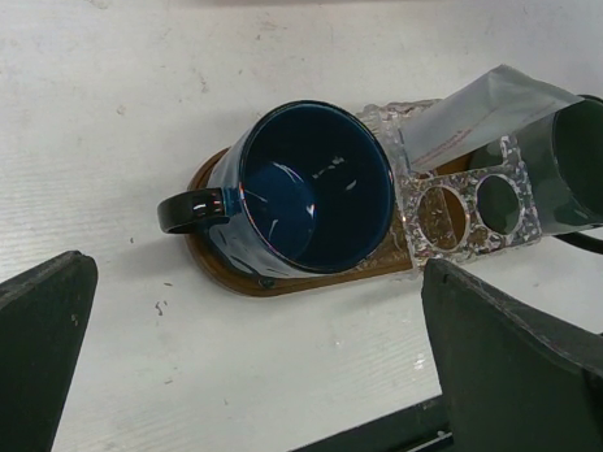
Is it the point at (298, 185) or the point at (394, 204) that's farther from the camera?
The point at (298, 185).

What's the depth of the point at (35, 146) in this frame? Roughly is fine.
33 centimetres.

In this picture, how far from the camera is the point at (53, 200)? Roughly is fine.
33 centimetres.

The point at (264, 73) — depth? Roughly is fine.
41 centimetres.

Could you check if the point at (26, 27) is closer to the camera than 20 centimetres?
No.

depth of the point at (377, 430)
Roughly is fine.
41 centimetres.

